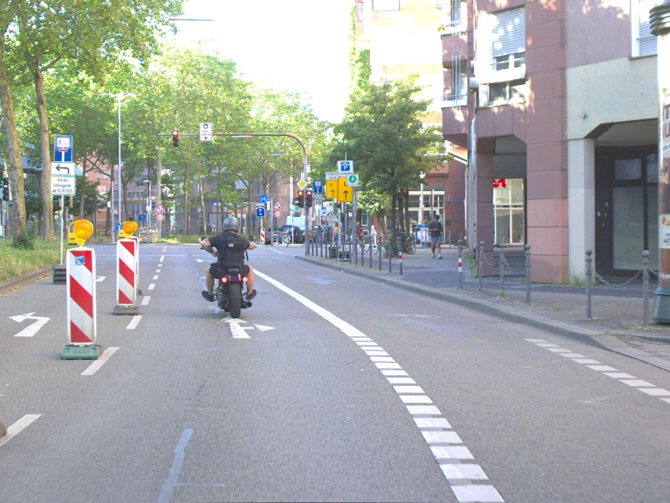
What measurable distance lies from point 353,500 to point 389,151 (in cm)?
5077

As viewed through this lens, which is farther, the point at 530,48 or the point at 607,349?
the point at 530,48

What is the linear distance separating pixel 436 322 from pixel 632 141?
992 cm

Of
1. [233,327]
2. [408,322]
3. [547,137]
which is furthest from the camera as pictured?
[547,137]

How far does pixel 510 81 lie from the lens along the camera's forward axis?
3291 cm

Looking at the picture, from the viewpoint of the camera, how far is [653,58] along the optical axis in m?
29.2

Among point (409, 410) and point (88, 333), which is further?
point (88, 333)

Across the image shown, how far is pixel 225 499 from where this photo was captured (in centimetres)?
808

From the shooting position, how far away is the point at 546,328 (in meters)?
21.9

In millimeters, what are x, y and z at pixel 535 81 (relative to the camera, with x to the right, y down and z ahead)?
(4504, -3782, 32298)

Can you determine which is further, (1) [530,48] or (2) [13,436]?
(1) [530,48]

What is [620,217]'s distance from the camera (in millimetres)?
34129

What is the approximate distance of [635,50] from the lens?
29.4 m

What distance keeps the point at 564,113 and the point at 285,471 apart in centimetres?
2342

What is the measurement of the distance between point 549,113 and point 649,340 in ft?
46.2

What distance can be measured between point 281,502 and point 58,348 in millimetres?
9548

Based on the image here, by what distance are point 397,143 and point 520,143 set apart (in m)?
22.5

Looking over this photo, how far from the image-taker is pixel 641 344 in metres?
18.3

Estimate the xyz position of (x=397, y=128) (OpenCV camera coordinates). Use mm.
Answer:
(2478, -4835, 57025)

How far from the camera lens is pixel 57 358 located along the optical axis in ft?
52.4

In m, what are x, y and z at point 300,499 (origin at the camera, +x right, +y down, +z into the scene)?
(-0.20, 1.40, 8.14)

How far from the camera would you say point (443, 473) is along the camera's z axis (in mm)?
9021

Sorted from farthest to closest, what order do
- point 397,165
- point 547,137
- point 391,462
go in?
point 397,165, point 547,137, point 391,462
